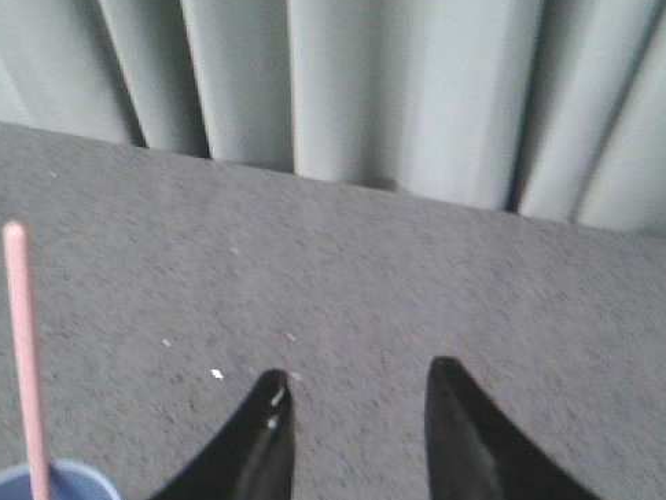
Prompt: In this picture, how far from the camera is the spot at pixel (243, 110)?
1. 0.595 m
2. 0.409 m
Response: 1. 0.595 m

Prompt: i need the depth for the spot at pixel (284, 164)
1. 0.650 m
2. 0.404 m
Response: 1. 0.650 m

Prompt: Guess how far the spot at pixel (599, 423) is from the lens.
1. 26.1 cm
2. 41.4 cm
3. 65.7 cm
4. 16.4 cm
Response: 2. 41.4 cm

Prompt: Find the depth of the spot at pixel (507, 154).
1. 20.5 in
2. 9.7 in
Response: 1. 20.5 in

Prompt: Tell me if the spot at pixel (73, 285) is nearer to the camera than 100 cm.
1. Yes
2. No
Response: 1. Yes

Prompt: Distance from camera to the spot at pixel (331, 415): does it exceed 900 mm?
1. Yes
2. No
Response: 2. No

